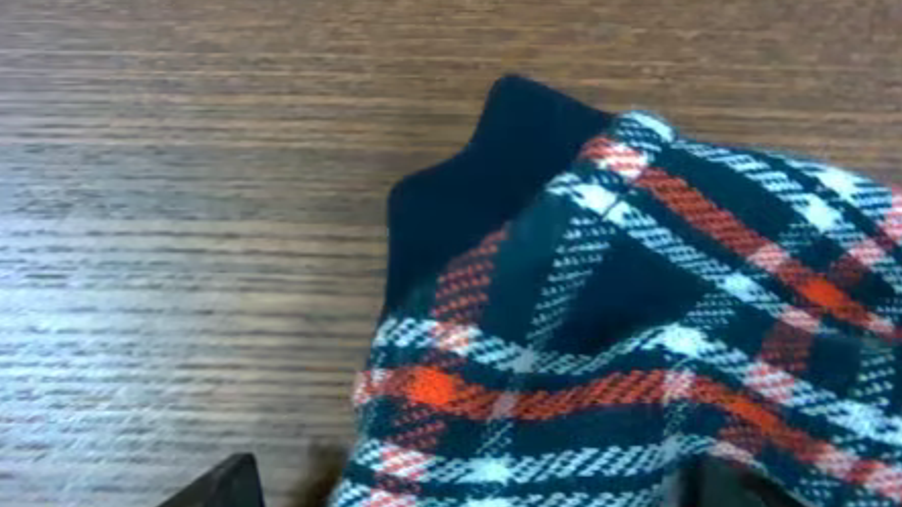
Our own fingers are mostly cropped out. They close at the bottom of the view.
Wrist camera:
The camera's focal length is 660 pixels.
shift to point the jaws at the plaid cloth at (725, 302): Right by 3.7 centimeters; up by 1.9 centimeters.
